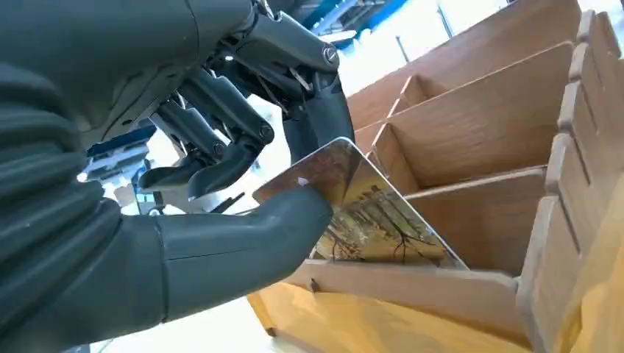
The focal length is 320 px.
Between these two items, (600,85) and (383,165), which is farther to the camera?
(383,165)

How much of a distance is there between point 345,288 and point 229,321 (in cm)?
20.3

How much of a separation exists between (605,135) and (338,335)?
138 mm

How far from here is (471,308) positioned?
0.086m

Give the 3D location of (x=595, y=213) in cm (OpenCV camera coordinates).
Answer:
(8.5, 1.1, 9.5)

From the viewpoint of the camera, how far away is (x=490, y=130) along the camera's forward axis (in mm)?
153

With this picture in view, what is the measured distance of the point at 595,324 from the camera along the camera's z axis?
0.077 m

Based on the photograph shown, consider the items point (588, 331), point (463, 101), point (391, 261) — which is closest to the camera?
point (588, 331)

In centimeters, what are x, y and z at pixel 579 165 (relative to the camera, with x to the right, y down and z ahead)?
(7.8, -0.4, 9.3)

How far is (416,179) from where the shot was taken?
0.197m

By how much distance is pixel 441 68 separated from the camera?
202mm

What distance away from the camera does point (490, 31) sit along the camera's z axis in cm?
17.4

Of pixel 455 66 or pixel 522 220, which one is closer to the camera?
pixel 522 220

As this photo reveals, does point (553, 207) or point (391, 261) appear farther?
point (391, 261)

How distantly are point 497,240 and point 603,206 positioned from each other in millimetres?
33

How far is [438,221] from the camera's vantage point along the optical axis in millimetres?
119

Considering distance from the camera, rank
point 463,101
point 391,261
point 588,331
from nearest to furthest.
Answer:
point 588,331, point 391,261, point 463,101

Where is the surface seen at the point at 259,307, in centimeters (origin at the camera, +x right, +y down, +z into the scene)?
(-4.1, 9.2, 22.3)

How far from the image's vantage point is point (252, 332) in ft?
0.817

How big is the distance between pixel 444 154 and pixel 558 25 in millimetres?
81

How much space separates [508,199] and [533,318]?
0.040 meters

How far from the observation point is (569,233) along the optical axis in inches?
3.26

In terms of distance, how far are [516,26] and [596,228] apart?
4.74 inches
